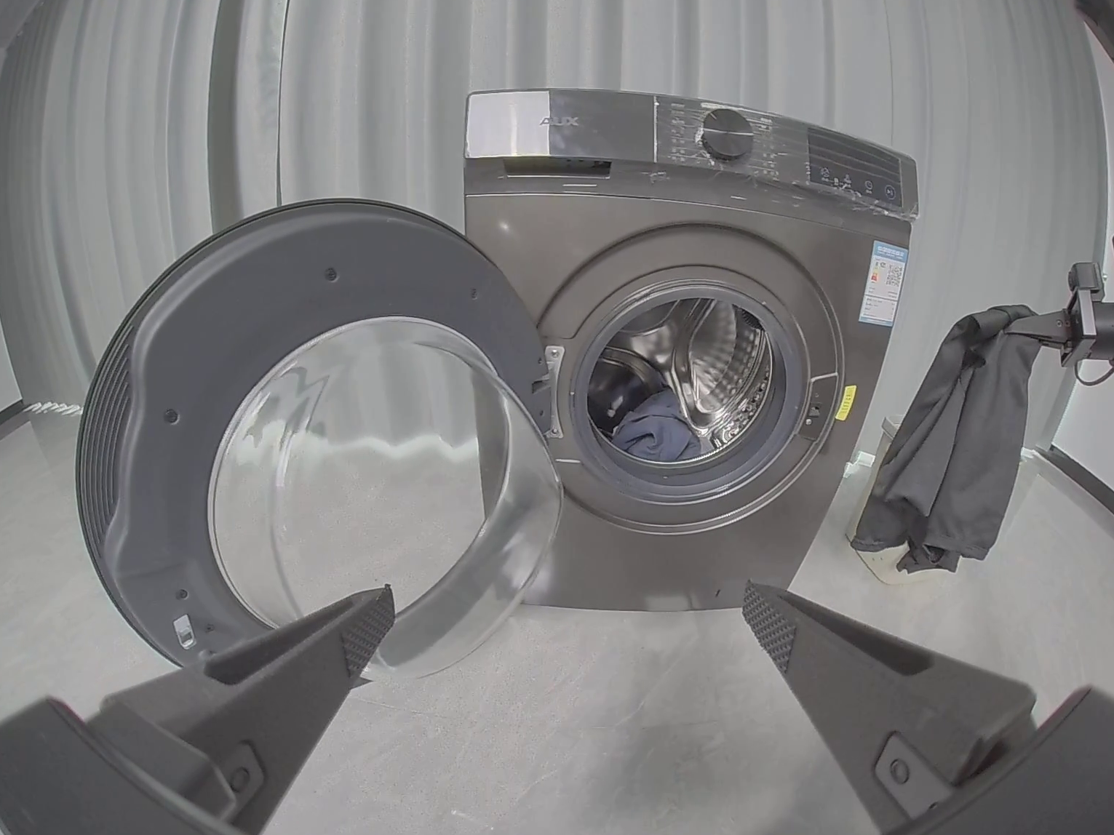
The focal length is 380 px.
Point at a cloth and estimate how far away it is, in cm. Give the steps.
Location: (655, 431)
Edges: (637, 406), (666, 462)
Size in pixels = √((666 - 637)² + (462 - 406)²) = 63 px
Physical size ≈ 10.9 cm
Depth = focal length · physical size / size in pixels = 380 · 10.9 / 63 = 65.7 cm
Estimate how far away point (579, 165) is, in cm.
37.2
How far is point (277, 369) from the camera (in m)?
0.195
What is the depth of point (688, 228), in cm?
40.0
